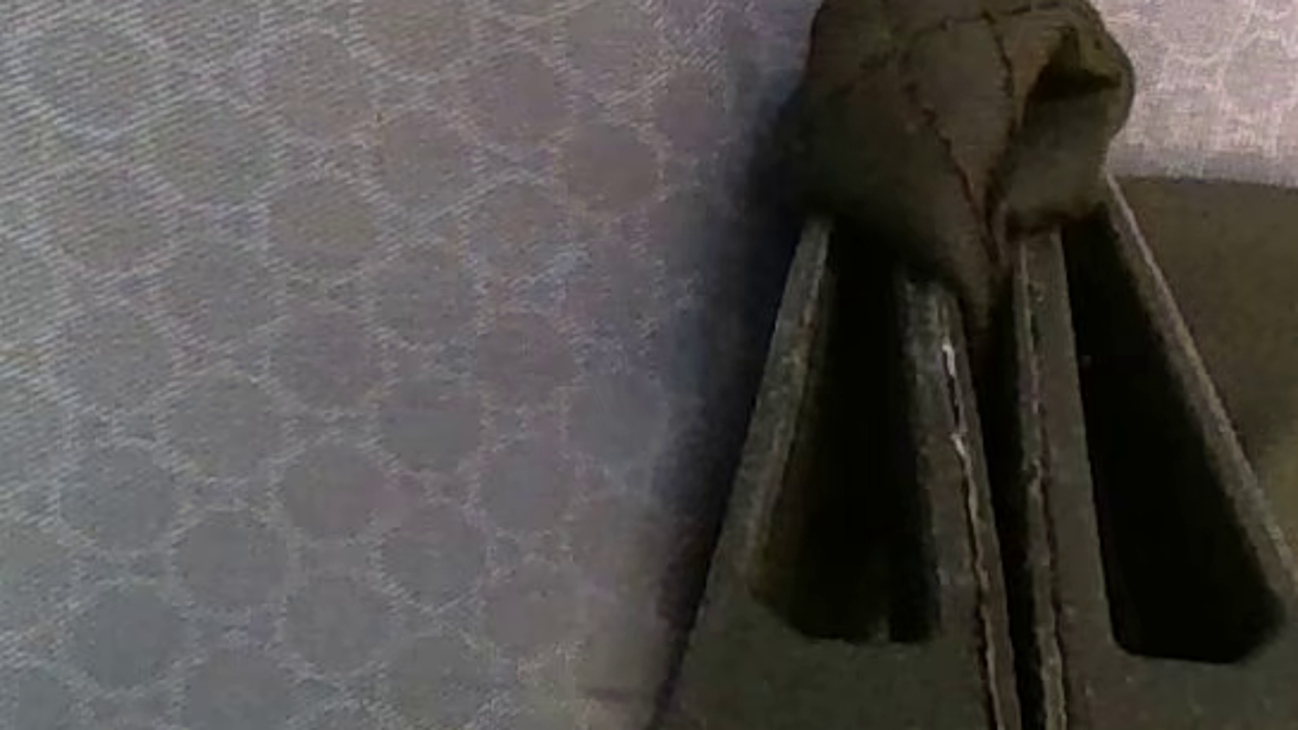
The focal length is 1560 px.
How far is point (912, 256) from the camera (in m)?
0.102
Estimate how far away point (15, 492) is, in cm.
9.7
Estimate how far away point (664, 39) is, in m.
0.109
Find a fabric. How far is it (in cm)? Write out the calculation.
Pixel: (965, 87)
Endpoints: (821, 8), (1090, 209)
Apparent size = sqrt((1090 - 821)^2 + (209 - 8)^2) = 336 px
True size ≈ 2.4 cm
Depth = focal length * true size / apparent size = 1560 * 2.4 / 336 = 11.1 cm
